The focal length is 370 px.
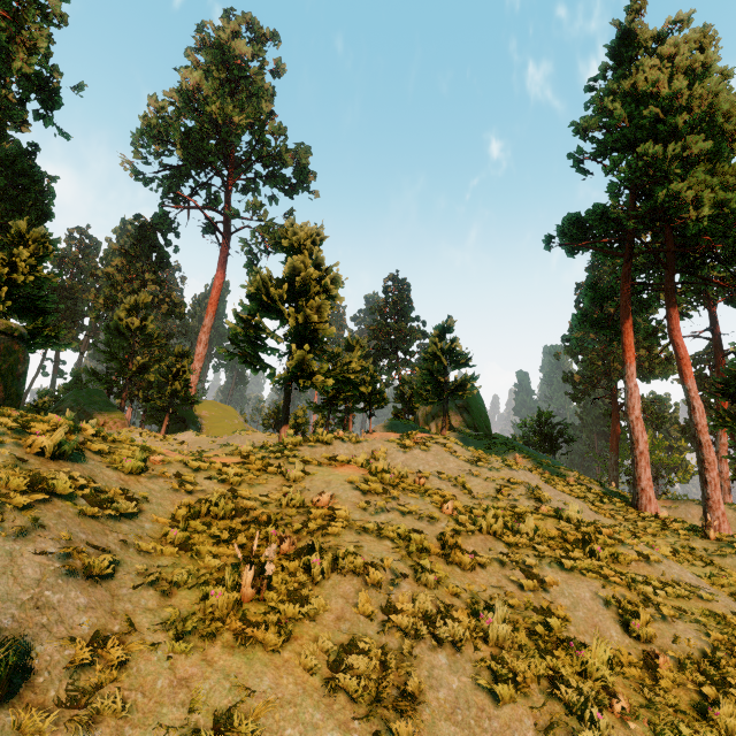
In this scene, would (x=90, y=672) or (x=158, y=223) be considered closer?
(x=90, y=672)

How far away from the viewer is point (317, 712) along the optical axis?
363 cm

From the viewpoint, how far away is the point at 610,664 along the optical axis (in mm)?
5117

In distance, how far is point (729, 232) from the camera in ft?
54.4

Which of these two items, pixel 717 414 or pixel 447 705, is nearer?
pixel 447 705

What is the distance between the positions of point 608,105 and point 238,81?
163 feet

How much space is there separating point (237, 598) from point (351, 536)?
248 cm

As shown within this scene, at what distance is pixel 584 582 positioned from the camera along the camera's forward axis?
7027mm

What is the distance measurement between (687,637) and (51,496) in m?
10.0

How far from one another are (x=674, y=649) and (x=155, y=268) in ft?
182

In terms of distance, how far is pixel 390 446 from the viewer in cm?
1326

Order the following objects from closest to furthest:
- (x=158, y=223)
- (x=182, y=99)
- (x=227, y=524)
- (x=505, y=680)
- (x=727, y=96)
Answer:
(x=505, y=680) < (x=227, y=524) < (x=727, y=96) < (x=182, y=99) < (x=158, y=223)

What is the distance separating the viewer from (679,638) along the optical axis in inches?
239

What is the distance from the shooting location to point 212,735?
3143mm

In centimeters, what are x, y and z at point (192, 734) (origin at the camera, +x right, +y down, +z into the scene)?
(-149, 312, 313)

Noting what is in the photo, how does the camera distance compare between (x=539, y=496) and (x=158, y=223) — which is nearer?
(x=539, y=496)

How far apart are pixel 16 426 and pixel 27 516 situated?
9.24ft

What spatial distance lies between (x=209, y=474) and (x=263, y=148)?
4961 cm

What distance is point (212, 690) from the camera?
3574 millimetres

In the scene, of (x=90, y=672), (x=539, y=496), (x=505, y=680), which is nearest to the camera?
(x=90, y=672)

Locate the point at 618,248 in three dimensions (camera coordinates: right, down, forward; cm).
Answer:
(1360, -647, 2002)

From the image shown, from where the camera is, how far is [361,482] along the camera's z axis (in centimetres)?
886

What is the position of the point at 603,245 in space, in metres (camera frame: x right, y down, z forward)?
(12.19, -6.35, 19.08)
